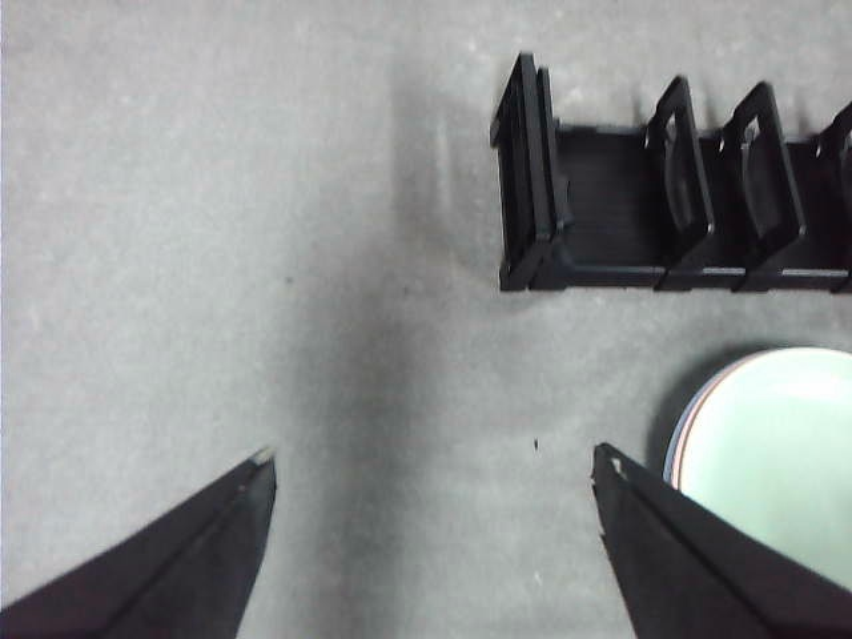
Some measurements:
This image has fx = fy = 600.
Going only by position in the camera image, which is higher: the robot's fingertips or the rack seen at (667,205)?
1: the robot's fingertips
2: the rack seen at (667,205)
2
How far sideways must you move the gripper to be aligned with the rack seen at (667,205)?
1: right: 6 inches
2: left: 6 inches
1
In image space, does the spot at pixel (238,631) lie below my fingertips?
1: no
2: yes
2
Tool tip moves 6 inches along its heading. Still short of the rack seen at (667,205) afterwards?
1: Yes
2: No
1
